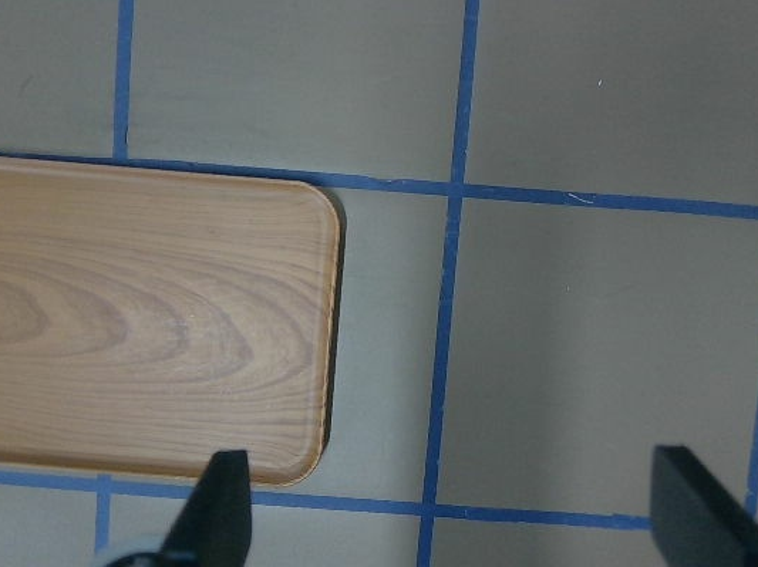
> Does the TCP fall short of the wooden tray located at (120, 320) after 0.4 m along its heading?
no
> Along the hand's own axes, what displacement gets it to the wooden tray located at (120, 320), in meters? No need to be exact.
left by 0.22 m, then down by 0.05 m, then forward by 0.32 m
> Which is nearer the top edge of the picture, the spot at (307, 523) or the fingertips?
the fingertips
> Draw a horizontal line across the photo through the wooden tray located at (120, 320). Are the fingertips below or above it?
below
